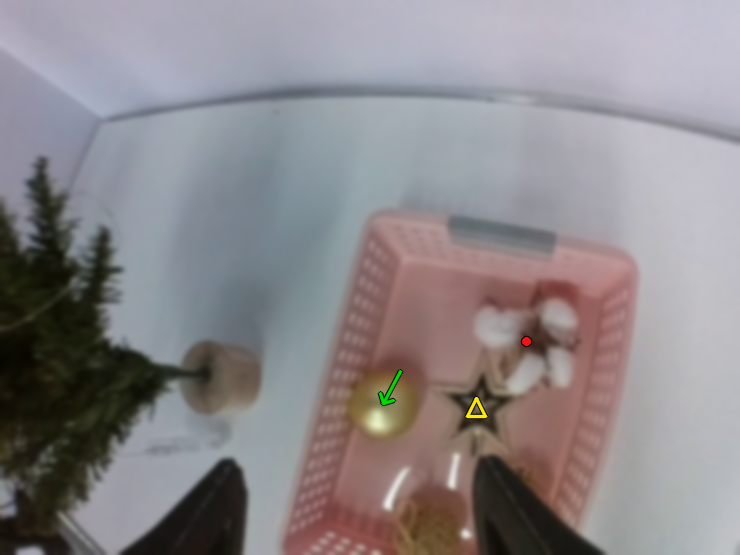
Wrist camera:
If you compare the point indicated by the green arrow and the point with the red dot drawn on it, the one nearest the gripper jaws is the point indicated by the green arrow.
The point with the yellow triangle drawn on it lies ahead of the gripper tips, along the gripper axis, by 17.3 cm.
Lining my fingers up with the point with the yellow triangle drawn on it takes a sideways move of 10.0 cm right.
